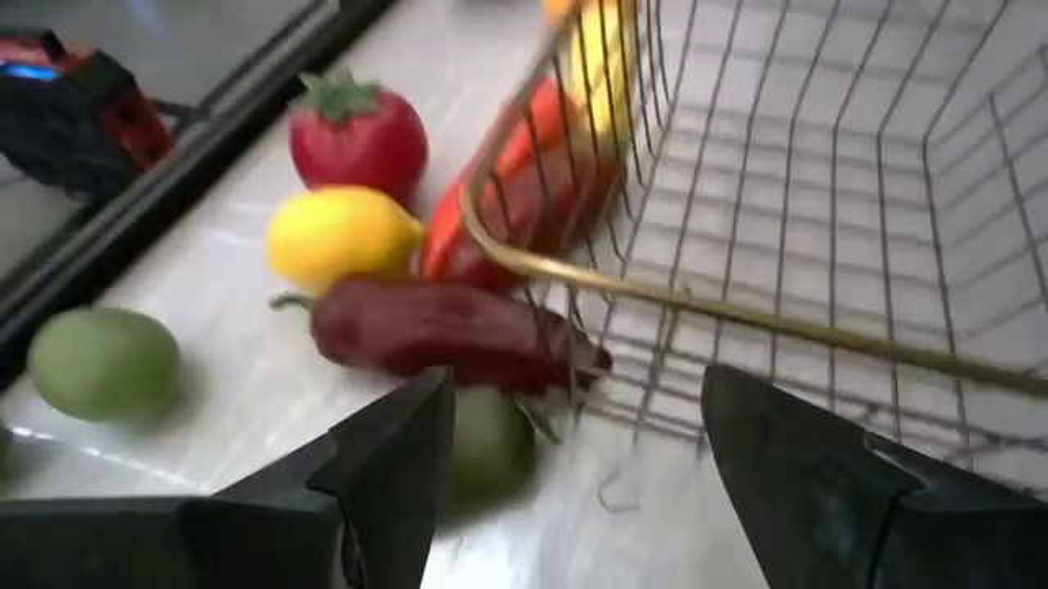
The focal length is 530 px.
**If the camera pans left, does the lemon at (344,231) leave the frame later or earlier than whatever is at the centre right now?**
later

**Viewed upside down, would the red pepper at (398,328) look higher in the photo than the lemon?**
yes

